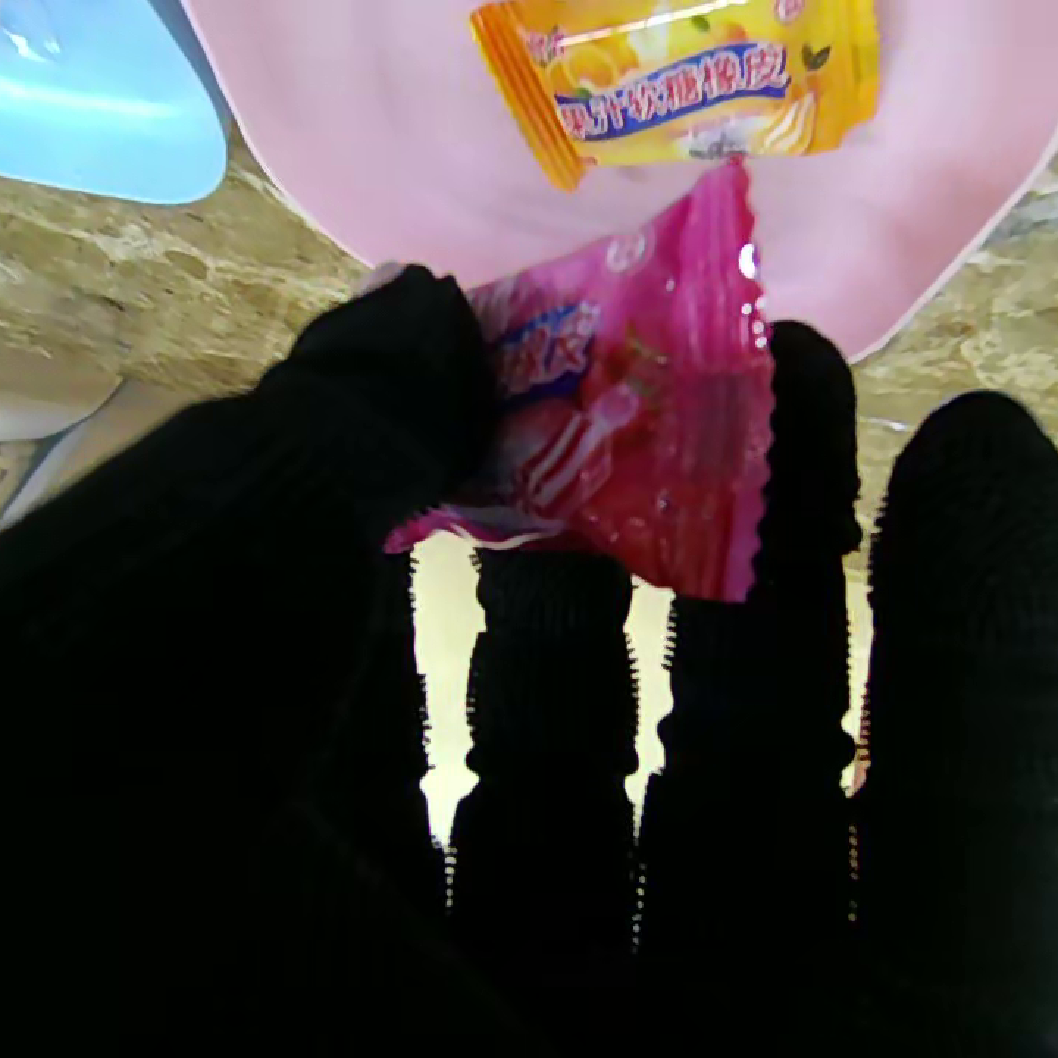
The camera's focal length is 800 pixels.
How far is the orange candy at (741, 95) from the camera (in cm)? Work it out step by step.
Actual size ≈ 6.5 cm
Edges: (501, 95), (876, 95)
Apparent size = 876 - 501 = 375 px
Depth = focal length · actual size / apparent size = 800 · 6.5 / 375 = 13.9 cm
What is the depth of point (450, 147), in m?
0.171
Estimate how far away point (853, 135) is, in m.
0.137
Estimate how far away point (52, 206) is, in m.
0.272
